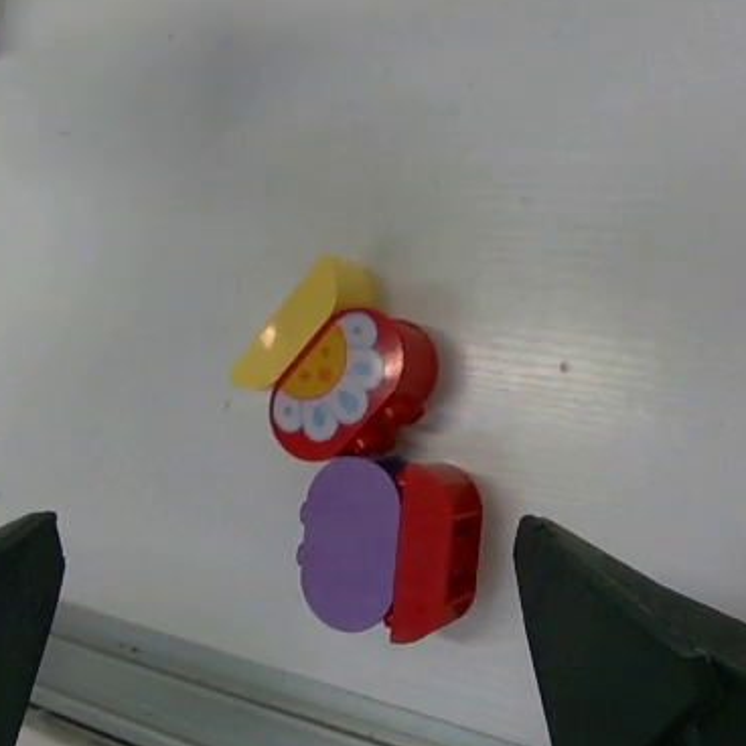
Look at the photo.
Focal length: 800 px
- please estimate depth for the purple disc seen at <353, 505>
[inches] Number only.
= 11.2
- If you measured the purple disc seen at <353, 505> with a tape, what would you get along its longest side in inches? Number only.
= 2.4
